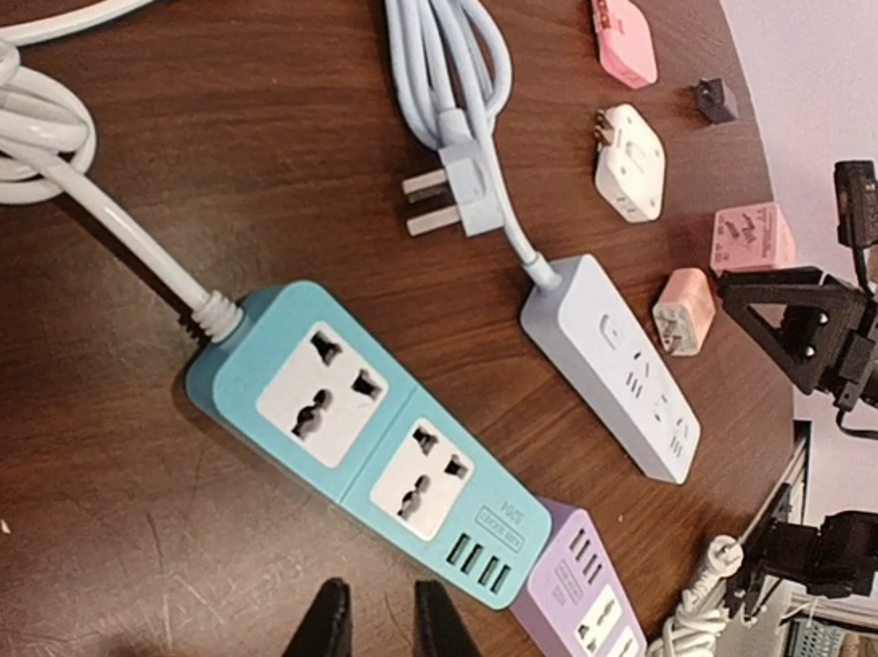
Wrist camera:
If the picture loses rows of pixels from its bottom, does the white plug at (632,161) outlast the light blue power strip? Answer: yes
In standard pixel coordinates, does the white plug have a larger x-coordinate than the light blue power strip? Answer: yes
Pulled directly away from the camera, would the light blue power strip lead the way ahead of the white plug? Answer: no
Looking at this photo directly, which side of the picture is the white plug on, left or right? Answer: right
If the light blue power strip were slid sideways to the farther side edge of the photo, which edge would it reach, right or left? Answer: right
